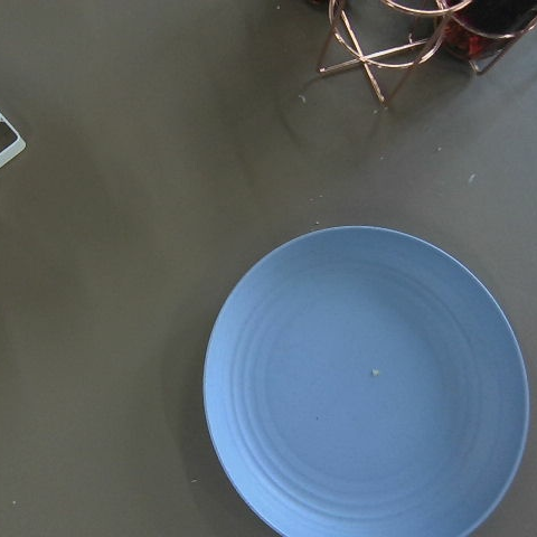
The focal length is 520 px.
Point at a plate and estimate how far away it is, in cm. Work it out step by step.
Location: (366, 388)
Edges: (204, 382), (526, 382)
Apparent size = 526 - 204 = 322 px
True size ≈ 22.6 cm
Depth = focal length × true size / apparent size = 520 × 22.6 / 322 = 36.5 cm
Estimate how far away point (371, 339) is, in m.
0.388
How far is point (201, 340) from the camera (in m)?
0.386
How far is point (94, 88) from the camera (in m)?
0.421
